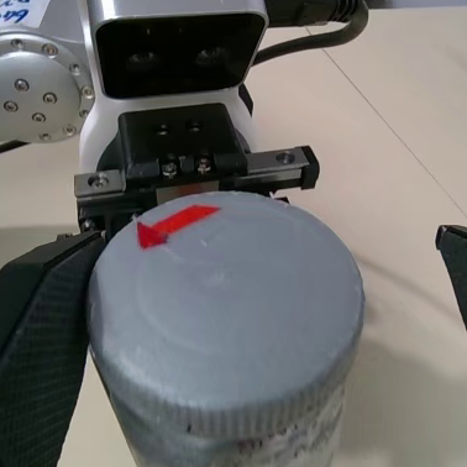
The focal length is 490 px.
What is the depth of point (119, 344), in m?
0.077
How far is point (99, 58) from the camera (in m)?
0.127
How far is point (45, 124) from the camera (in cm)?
22.5
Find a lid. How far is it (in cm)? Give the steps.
Location: (226, 313)
Edges: (89, 315), (362, 315)
Apparent size = 362 - 89 = 273 px
Physical size ≈ 4.6 cm
Depth = focal length × physical size / apparent size = 490 × 4.6 / 273 = 8.3 cm
